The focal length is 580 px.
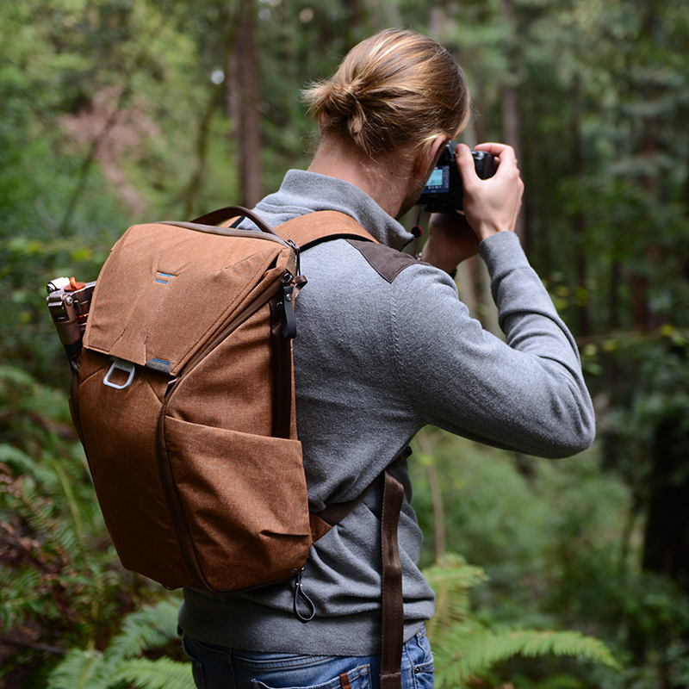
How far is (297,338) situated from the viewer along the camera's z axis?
1105 millimetres

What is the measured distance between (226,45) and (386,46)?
374 centimetres

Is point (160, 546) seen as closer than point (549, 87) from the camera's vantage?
Yes

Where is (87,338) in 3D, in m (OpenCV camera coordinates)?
(-0.49, -0.01, 1.12)

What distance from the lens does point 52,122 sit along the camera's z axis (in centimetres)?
661

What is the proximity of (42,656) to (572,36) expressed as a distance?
18798mm

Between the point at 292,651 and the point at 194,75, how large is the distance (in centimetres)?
943

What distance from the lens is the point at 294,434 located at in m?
1.09

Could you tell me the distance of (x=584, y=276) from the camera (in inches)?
792

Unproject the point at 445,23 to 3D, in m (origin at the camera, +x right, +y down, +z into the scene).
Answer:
(2.04, -6.48, 11.80)

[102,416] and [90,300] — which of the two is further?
[90,300]

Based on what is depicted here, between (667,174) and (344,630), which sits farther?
(667,174)

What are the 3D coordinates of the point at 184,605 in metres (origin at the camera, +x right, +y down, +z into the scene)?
(-0.36, 0.59, 1.32)

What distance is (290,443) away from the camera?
1.06 metres

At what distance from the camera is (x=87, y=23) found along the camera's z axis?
591 cm

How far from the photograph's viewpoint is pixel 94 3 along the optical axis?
5.86m

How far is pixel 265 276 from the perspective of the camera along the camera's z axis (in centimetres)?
100

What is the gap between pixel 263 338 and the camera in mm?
1022

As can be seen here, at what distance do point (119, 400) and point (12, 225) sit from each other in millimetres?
5366

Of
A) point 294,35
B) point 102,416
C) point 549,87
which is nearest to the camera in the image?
point 102,416

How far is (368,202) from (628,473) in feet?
48.6

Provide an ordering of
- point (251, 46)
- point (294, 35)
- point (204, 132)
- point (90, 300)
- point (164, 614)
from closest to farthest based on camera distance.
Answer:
point (90, 300)
point (164, 614)
point (204, 132)
point (251, 46)
point (294, 35)

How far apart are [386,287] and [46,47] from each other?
21.8 ft
